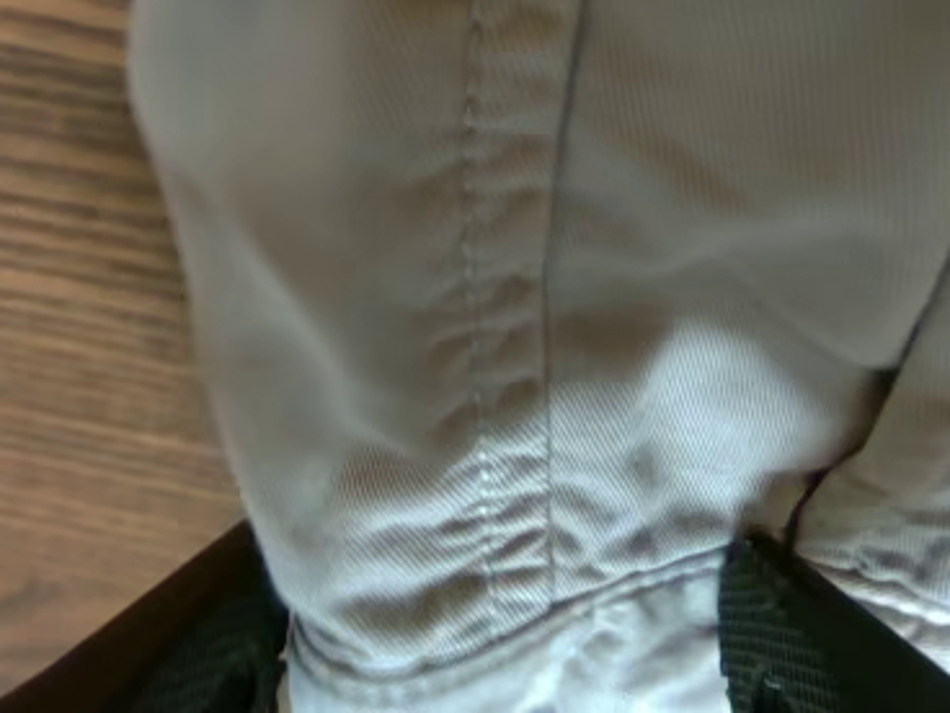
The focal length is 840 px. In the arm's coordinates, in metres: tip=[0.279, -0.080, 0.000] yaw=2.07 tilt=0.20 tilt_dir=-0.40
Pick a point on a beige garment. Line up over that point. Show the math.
Beige garment: pixel (569, 47)
Going straight down, the gripper lands at: (503, 568)
Error right in the picture ≈ 0.003 m
Error up in the picture ≈ 0.059 m
Picture right, in the arm's axes = (cos(yaw), sin(yaw)) = (cos(2.07), sin(2.07)) = (-0.479, 0.878)
Picture up, in the arm's axes = (-sin(yaw), cos(yaw)) = (-0.878, -0.479)
Move = error right × picture right + error up × picture up = 0.003 × (-0.479, 0.878) + 0.059 × (-0.878, -0.479) = (-0.053, -0.026) m
New position = tip + move = (0.279, -0.080) + (-0.053, -0.026) = (0.226, -0.106) m
Distance to move = √((-0.053)² + (-0.026)²) = 0.059 m
Lined up before the move (within 0.02 m)? 0.059 ≥ 0.02, so no
